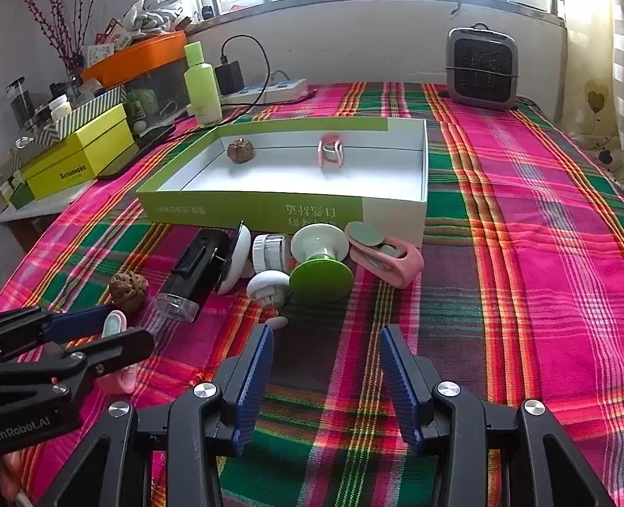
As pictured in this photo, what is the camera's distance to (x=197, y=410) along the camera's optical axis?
0.221 feet

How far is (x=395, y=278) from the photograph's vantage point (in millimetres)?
160

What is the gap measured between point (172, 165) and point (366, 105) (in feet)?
0.99

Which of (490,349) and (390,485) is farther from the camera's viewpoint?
(490,349)

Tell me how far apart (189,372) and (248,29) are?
760mm

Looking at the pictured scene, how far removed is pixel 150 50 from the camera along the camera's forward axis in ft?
1.58

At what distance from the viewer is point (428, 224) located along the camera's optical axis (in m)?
0.20

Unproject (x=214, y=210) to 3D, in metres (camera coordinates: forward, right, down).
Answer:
(0.219, -0.074, -0.032)

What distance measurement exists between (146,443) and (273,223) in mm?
168

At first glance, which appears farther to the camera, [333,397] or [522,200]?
[522,200]

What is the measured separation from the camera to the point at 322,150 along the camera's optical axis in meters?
0.28

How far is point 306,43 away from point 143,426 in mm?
751

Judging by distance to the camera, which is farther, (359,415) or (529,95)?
(529,95)

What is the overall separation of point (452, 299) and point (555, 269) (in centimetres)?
8.4

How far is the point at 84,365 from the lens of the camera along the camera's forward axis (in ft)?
0.33

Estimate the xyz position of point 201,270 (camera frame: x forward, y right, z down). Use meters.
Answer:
(0.175, -0.068, 0.010)

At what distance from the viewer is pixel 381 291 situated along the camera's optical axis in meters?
0.17

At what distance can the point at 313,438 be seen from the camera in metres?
0.11

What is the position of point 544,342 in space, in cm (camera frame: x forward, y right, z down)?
(11.9, 12.4, 4.8)

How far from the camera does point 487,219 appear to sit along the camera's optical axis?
19.5 cm

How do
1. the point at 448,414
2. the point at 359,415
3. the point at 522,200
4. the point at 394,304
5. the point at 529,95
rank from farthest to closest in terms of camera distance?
the point at 529,95 > the point at 522,200 > the point at 394,304 > the point at 359,415 > the point at 448,414

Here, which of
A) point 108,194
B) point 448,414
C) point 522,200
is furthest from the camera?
point 108,194

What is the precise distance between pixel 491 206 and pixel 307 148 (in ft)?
0.65
